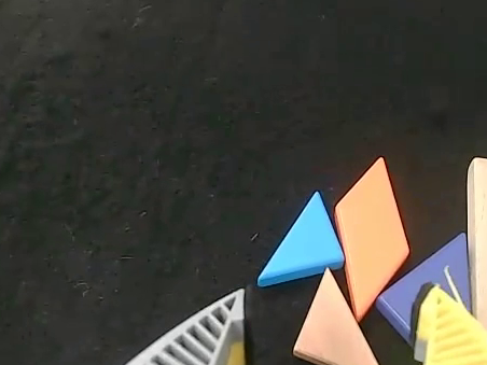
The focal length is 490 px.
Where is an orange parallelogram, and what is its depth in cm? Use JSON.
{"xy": [372, 236], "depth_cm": 19.1}
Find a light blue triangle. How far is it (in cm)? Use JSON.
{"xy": [302, 250], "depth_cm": 18.7}
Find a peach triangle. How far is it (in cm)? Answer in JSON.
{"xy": [338, 333], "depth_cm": 17.3}
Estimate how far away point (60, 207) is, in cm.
20.5
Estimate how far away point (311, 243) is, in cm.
18.8
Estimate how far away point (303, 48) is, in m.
0.256
